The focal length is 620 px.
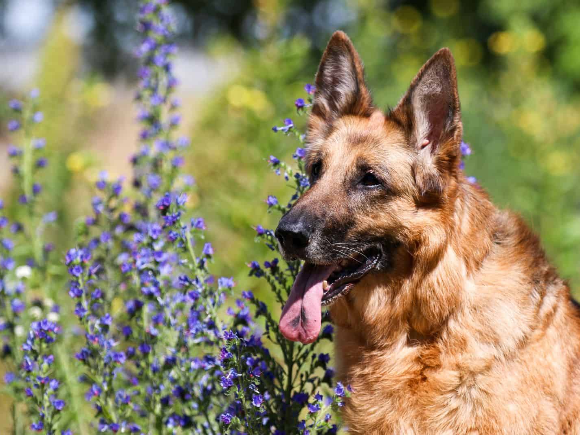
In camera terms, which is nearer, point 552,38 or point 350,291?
point 350,291

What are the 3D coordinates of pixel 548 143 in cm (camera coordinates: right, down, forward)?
(327, -94, 778)

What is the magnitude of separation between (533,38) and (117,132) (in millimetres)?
10463

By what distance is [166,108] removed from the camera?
4051mm

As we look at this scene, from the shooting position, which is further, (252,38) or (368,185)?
(252,38)

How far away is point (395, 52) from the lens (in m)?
12.5

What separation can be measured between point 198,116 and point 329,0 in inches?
554

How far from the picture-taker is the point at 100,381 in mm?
2787

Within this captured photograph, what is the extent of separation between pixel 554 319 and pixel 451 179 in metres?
0.83

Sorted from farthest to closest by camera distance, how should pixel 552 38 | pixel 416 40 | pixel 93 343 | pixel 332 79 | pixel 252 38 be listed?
pixel 552 38 > pixel 416 40 > pixel 252 38 > pixel 332 79 > pixel 93 343

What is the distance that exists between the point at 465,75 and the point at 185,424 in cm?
1213

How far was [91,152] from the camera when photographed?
630 centimetres

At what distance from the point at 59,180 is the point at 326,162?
15.2ft

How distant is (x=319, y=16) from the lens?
2223cm

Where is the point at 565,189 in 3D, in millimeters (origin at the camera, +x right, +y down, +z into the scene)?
(3335, -338, 7453)

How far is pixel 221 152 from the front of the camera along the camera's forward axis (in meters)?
7.94

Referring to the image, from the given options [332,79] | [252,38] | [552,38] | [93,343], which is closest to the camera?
[93,343]

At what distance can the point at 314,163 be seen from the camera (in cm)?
324

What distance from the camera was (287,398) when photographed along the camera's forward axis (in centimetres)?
291

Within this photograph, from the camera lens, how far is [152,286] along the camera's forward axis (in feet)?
9.69

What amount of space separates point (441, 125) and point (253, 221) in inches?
120

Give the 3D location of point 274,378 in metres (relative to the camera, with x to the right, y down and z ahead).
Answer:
(-0.08, 0.85, 3.25)

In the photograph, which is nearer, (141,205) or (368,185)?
(368,185)
